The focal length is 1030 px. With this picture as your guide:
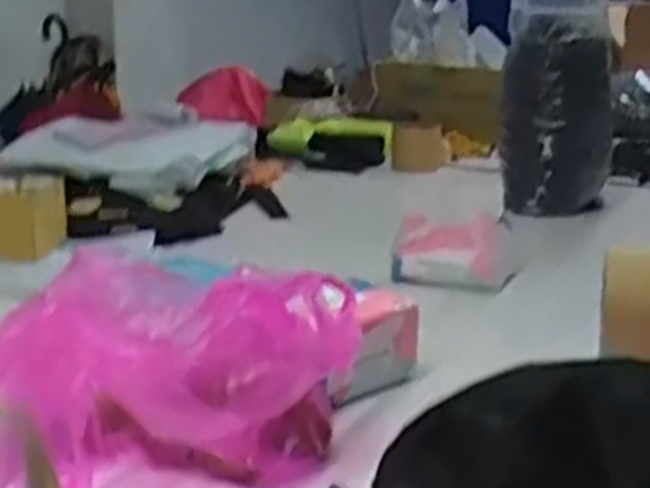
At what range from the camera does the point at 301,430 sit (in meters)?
0.700

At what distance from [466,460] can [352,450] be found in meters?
0.146

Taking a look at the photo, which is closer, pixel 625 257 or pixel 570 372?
pixel 570 372

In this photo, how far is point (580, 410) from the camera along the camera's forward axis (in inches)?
23.73

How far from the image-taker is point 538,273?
1478mm

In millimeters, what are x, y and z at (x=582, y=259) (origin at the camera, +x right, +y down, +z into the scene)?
(371, 22, 1477)

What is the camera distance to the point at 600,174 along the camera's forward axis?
1396 mm

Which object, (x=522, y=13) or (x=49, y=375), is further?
(x=522, y=13)

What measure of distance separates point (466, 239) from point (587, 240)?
39.7 cm

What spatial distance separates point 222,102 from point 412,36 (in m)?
0.523

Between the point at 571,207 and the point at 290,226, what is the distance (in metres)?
0.395

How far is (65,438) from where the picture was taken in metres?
0.611

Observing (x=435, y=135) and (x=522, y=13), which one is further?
(x=435, y=135)

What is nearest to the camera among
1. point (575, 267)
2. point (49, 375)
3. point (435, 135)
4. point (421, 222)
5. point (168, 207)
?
point (49, 375)

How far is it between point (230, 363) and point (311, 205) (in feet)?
2.777

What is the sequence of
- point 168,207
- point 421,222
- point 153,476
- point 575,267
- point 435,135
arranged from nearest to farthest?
point 153,476 → point 421,222 → point 168,207 → point 575,267 → point 435,135

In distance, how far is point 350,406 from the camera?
796 millimetres

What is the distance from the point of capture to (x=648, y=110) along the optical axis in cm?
210.6

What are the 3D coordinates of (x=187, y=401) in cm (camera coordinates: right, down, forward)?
(-8.3, 9.6, 63.7)

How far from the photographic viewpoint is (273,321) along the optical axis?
26.53 inches

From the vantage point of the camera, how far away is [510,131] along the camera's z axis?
4.686 feet

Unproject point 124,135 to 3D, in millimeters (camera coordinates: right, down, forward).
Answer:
(-279, -152, 1454)
